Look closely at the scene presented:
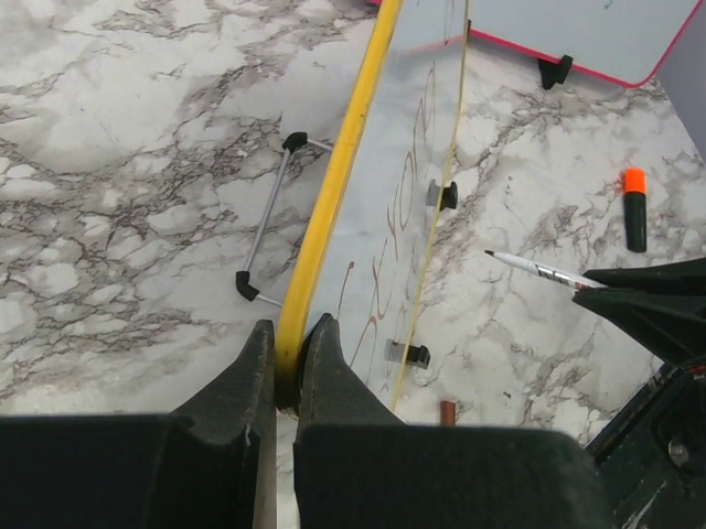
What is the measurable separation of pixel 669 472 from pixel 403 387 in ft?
1.09

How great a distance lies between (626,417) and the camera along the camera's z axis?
1.712 feet

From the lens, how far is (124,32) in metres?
0.38

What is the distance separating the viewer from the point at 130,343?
1.065 feet

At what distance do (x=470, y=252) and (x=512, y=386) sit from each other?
0.441 ft

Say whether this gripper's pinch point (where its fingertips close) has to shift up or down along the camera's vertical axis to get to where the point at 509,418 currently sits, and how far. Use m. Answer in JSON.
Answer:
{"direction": "down", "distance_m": 0.124}

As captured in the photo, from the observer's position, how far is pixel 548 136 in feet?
1.90

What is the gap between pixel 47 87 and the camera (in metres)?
0.34

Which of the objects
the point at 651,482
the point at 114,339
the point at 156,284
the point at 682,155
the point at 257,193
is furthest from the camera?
the point at 682,155

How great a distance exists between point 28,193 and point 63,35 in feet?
0.43

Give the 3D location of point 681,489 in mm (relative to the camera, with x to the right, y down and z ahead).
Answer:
(347, 240, 525)

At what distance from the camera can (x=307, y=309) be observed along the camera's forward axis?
5.02 inches

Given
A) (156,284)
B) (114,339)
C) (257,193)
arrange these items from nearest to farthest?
(114,339), (156,284), (257,193)

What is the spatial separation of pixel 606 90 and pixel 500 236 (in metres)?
0.31

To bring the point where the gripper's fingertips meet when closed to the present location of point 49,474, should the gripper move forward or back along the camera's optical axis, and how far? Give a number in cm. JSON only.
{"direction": "back", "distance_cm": 11.8}

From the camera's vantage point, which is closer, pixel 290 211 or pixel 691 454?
pixel 290 211

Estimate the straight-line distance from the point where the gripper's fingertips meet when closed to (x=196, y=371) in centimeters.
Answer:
22.2

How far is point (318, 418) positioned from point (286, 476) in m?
0.31

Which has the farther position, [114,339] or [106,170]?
[106,170]

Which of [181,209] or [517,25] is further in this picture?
[517,25]

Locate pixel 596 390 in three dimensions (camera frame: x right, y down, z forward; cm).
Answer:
(25.4, 13.3, 51.5)

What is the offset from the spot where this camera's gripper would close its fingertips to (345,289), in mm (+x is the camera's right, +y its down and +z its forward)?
(16, -13, 9)

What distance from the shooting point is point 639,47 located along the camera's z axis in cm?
59.6

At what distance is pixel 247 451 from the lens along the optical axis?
2.79 inches

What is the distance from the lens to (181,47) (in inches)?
15.58

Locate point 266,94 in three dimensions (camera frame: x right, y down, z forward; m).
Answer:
(-0.078, -0.152, 0.422)

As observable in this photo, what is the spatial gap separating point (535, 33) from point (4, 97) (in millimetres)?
526
